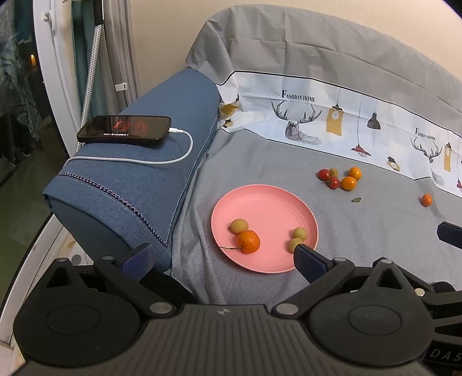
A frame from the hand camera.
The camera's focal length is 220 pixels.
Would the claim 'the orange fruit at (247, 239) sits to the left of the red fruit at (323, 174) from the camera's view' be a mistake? No
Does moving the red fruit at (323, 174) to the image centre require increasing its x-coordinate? No
